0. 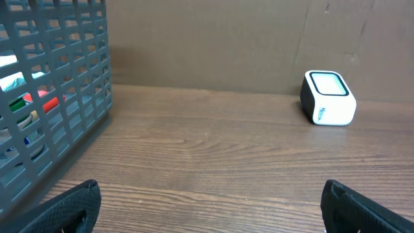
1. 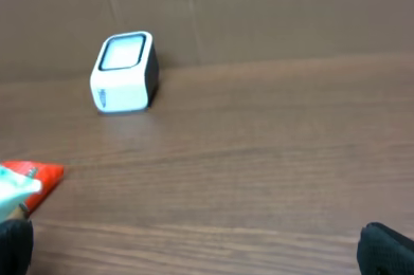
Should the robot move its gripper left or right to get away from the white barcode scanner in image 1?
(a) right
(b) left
a
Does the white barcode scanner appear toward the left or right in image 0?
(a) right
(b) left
a
